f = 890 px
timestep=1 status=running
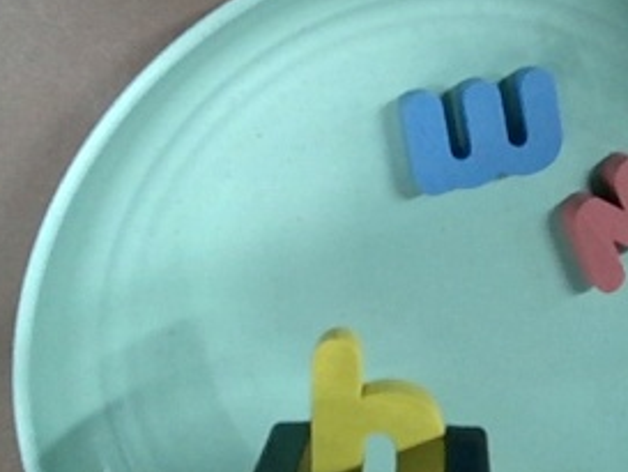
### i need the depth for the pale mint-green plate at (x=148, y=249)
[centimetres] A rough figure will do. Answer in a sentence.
The distance between the camera and the pale mint-green plate at (x=148, y=249) comes out to 21 centimetres.

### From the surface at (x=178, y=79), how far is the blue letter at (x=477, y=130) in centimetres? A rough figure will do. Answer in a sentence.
The surface at (x=178, y=79) and the blue letter at (x=477, y=130) sit about 7 centimetres from each other.

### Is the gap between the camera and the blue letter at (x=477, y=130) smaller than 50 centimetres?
Yes

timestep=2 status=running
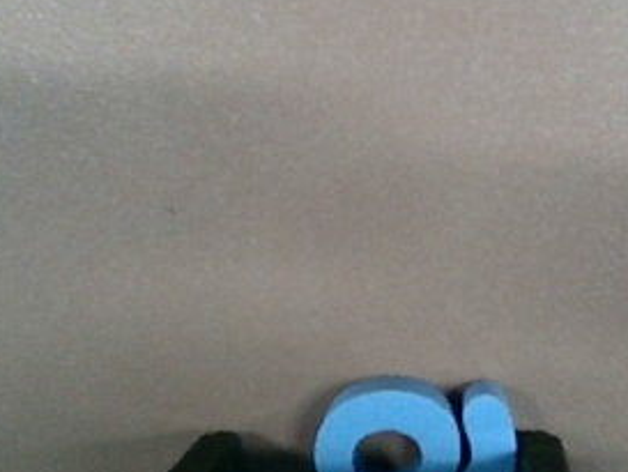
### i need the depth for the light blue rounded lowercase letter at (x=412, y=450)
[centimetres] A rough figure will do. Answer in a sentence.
The range from the camera to the light blue rounded lowercase letter at (x=412, y=450) is 15 centimetres.

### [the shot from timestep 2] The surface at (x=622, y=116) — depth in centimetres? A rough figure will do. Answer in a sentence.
Along the camera's viewing axis, the surface at (x=622, y=116) is 14 centimetres out.

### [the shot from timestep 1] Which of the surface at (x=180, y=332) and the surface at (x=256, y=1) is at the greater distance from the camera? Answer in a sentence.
Between the surface at (x=180, y=332) and the surface at (x=256, y=1), the object deeper in the scene is the surface at (x=180, y=332).

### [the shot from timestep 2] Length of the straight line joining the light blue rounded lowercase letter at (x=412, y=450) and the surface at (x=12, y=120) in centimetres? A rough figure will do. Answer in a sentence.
The surface at (x=12, y=120) lies at a distance from the light blue rounded lowercase letter at (x=412, y=450) of about 9 centimetres.

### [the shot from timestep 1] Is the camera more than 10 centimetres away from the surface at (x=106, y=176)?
Yes

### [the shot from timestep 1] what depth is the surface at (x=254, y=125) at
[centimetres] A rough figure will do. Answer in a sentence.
The distance between the camera and the surface at (x=254, y=125) comes out to 21 centimetres.

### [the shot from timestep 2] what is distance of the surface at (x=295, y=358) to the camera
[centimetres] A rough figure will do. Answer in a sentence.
Looking through the camera, the surface at (x=295, y=358) is about 15 centimetres away.

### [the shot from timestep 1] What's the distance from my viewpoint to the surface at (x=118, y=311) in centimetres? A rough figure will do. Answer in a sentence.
From where the picture was taken, the surface at (x=118, y=311) is about 21 centimetres away.

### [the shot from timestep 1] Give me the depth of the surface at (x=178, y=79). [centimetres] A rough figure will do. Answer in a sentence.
Seen from the camera, the surface at (x=178, y=79) lies at a depth of 18 centimetres.

